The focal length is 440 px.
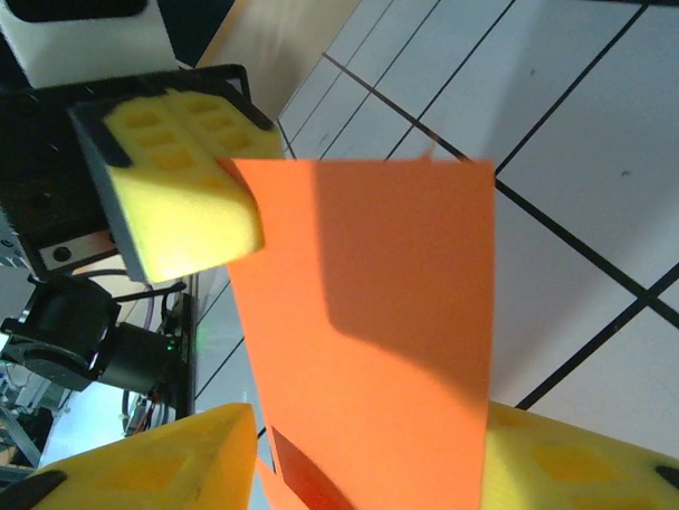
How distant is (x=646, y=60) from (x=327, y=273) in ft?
0.581

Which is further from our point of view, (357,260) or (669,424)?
(669,424)

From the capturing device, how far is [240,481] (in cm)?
8.1

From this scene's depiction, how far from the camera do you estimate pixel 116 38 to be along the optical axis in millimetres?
146

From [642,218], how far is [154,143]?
0.162m

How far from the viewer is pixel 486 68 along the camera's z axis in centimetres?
26.7

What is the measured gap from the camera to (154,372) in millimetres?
428

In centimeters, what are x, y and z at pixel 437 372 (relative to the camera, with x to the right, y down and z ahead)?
(1.8, 2.1, 8.0)

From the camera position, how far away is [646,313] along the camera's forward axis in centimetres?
14.0

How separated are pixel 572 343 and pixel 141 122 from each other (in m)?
0.159

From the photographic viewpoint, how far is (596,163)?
178mm

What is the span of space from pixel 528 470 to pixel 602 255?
12.4cm

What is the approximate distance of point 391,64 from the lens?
1.247ft

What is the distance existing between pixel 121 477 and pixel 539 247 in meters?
0.169

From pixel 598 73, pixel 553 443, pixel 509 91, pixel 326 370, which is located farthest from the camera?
pixel 509 91

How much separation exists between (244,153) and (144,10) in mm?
70

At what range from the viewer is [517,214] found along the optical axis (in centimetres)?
20.0

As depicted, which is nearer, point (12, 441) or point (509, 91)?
point (509, 91)

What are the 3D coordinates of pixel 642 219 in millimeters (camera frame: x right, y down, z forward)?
(108, -12, 154)

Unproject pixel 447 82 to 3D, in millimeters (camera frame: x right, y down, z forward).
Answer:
(73, -116, 297)

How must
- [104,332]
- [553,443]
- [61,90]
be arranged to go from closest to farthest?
1. [553,443]
2. [61,90]
3. [104,332]

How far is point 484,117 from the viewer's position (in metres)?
0.249
